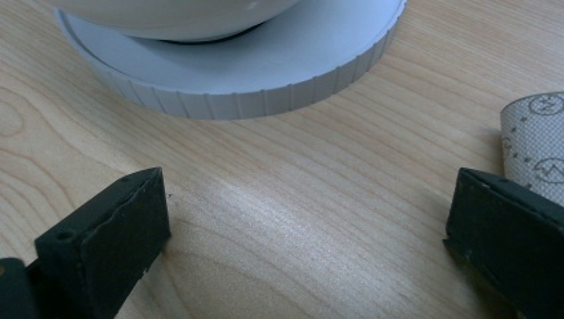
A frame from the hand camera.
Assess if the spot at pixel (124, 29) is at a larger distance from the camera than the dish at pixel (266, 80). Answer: Nope.
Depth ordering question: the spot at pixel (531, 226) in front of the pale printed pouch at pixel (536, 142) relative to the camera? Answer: Yep.
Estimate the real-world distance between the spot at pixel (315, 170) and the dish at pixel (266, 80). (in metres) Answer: The distance is about 0.038 metres.
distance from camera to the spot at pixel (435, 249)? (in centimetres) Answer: I'd say 9.1 centimetres.
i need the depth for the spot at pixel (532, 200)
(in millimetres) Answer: The depth is 64 millimetres.
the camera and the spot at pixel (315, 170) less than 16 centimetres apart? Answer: Yep.
